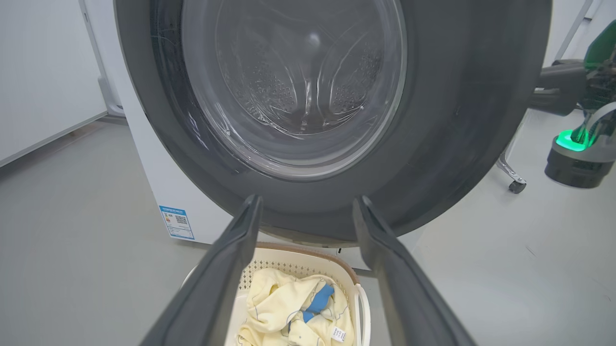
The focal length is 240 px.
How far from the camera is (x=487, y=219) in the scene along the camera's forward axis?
0.806 metres

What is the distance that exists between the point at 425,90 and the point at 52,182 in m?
1.134

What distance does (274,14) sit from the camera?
33.3 cm

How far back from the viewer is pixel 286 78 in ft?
1.273

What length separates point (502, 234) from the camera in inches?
29.65

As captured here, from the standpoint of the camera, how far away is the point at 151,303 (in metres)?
0.490

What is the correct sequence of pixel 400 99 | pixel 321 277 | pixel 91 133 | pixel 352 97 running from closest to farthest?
pixel 400 99, pixel 352 97, pixel 321 277, pixel 91 133

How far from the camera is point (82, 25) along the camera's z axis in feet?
3.026

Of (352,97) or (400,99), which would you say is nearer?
(400,99)

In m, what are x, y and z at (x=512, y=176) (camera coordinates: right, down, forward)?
(0.855, 0.038, 0.959)

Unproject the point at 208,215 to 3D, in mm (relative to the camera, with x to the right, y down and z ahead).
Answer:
(-219, 107, 530)

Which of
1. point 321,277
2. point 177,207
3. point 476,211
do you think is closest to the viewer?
point 321,277

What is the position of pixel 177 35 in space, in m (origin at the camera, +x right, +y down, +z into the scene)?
(-0.180, -0.185, 0.327)

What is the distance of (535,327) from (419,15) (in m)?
0.711

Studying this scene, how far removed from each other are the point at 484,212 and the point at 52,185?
4.924ft

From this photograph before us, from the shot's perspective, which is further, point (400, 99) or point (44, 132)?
point (44, 132)

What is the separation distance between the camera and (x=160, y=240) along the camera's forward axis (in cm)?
62.2

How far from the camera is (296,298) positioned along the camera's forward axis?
0.392 m

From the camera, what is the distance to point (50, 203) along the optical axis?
27.25 inches

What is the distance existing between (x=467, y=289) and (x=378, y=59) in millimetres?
600

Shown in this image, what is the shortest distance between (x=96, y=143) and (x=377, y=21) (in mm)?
1242

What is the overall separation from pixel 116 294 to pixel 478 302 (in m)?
0.825

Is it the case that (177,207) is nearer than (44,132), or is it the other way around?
(177,207)
